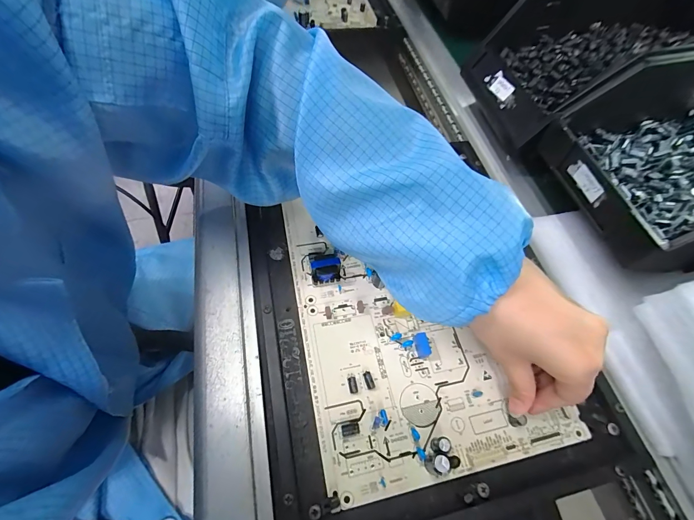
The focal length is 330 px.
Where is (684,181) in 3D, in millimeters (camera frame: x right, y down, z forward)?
(297, -69, 288)

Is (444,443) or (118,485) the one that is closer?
(444,443)

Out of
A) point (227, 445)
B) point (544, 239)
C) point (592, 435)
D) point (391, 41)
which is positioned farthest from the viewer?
point (391, 41)

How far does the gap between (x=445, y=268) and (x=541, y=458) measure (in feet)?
0.558

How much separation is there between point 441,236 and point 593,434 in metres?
0.203

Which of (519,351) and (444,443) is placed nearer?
(519,351)

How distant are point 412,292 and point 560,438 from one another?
16.3 cm

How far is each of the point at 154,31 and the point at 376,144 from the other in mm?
133

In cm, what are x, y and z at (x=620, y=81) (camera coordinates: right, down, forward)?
(21.3, -13.9, 25.4)

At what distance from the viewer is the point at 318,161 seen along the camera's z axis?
0.201 m

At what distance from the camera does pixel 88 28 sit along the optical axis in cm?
16.1

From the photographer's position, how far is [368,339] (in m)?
0.270

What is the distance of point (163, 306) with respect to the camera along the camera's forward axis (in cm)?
41.2

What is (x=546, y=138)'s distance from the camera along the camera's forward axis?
294 mm

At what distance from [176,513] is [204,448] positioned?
211 mm

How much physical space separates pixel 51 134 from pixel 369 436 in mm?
263

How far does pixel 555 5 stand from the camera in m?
0.336

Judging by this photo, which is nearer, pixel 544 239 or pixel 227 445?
pixel 227 445

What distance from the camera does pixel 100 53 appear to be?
165 mm

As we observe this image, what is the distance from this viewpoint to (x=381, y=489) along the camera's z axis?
0.219 metres

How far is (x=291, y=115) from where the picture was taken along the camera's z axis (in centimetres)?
20.0

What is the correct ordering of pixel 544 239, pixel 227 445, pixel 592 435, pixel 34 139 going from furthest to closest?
pixel 544 239, pixel 592 435, pixel 227 445, pixel 34 139

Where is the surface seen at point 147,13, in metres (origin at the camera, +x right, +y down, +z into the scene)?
(-0.105, -0.130, 0.172)
